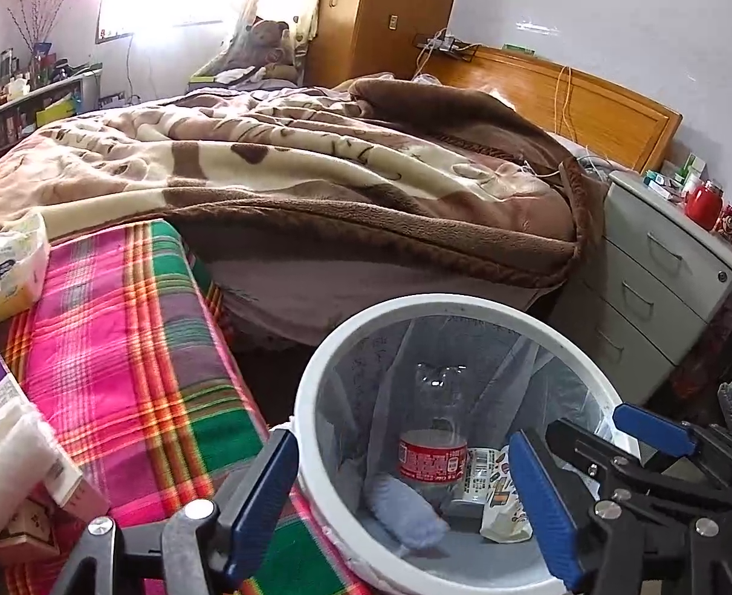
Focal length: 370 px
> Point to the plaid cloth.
(123, 344)
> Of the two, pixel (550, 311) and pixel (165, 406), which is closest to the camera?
Pixel (165, 406).
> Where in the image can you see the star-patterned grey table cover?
Not in frame.
